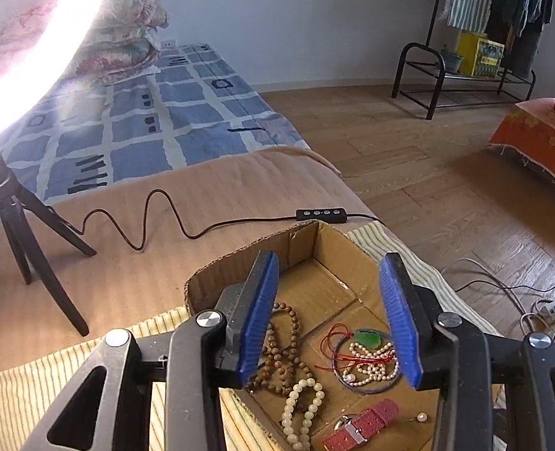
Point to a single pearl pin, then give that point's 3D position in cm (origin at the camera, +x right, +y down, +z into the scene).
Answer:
[422, 418], at (12.2, 18.4, 22.7)

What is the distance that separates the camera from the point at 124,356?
0.07 m

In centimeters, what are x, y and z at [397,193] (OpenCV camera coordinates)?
(40.9, -10.3, 101.3)

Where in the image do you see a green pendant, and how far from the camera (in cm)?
(367,339), 29.2 cm

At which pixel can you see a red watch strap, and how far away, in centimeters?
(361,424), 18.6 centimeters

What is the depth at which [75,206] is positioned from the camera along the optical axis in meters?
0.42

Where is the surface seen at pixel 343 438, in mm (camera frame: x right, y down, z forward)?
(40, 156, 185)

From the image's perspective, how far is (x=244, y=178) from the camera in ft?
1.61

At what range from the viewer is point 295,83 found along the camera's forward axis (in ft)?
5.46

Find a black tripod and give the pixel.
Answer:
(31, 236)

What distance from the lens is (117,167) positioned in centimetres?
52.5

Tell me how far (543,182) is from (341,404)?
154.9 cm

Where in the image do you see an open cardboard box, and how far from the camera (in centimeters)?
[204,272], 28.3 centimeters

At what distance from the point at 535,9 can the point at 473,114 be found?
2.968 feet

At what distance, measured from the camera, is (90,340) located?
10.73 inches

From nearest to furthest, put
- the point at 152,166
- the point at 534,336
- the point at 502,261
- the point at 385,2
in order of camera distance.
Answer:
the point at 534,336, the point at 152,166, the point at 502,261, the point at 385,2

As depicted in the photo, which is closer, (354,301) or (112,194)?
(354,301)

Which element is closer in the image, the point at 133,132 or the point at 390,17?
the point at 133,132

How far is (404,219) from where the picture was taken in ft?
3.01

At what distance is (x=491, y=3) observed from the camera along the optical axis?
124.0 cm

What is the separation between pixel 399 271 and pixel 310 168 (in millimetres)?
444

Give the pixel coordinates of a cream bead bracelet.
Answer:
[303, 412]

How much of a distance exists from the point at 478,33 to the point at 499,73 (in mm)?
453
